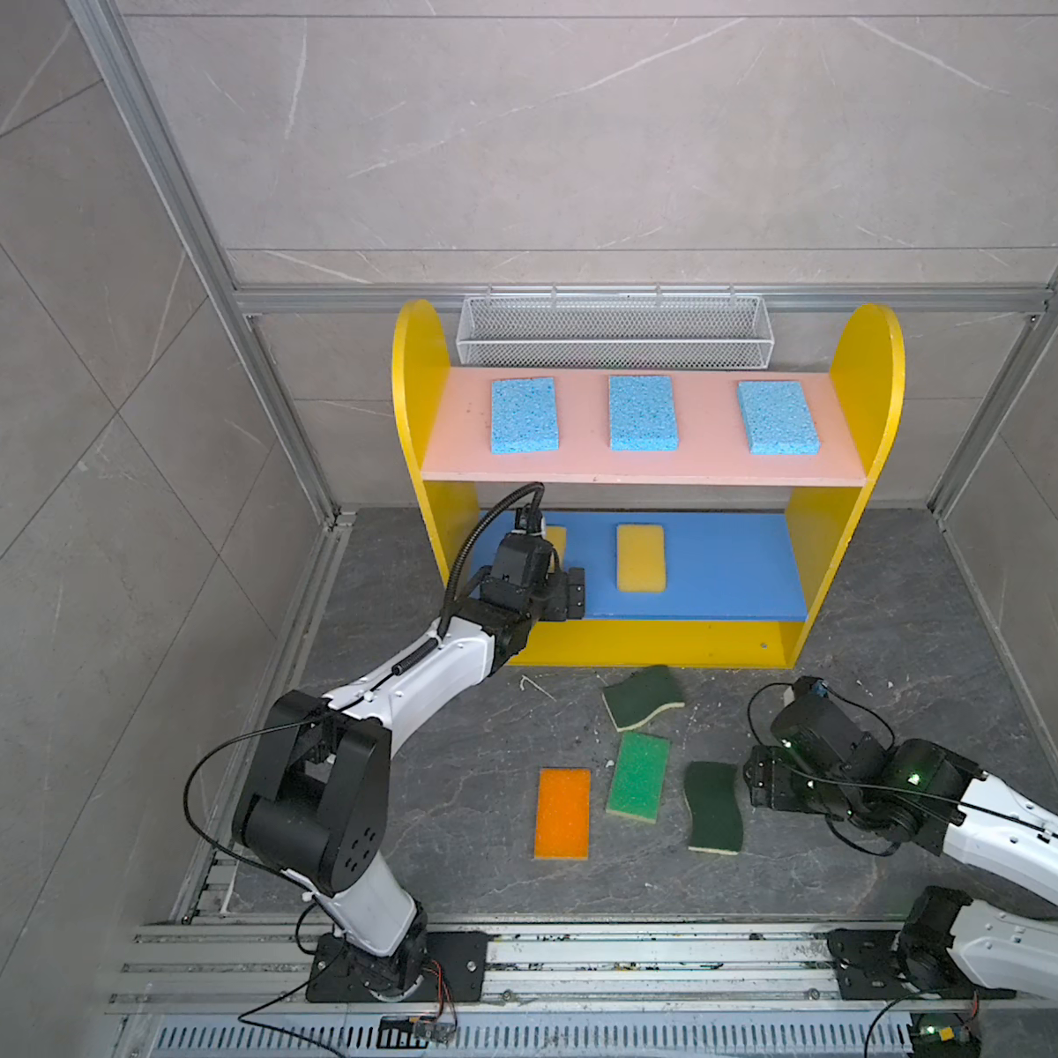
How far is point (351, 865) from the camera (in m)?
0.473
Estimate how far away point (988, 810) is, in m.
0.510
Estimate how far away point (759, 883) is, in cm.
81.2
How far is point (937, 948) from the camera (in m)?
0.638
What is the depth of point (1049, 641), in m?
0.978
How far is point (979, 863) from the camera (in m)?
0.519
